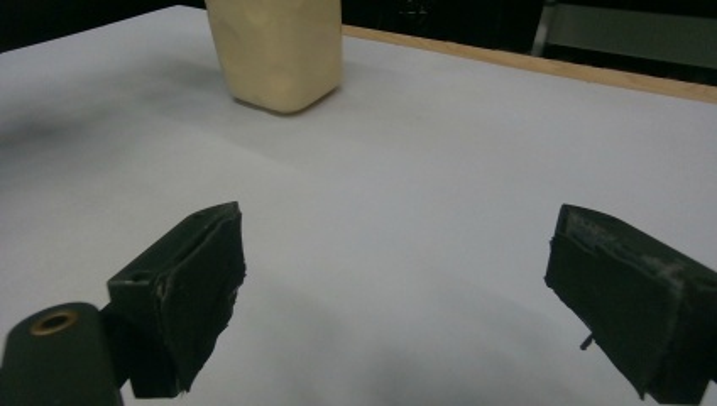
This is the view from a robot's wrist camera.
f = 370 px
Operator: If you measured from the camera, would the spot at pixel 565,286 or the cup @ 276,51 be closer?
Robot: spot at pixel 565,286
Operator: Range to the spot at pixel 611,173? I need it in cm. No need to be exact. Digits only.
Robot: 23
Operator: Estimate the distance from the camera to the spot at pixel 161,97. I need it in cm. No need to be exact. Digits only.
Robot: 33
Operator: How much farther away does the spot at pixel 195,58 sit than the spot at pixel 548,310? I need it in cm. No need to be exact. Digits only.
Robot: 24
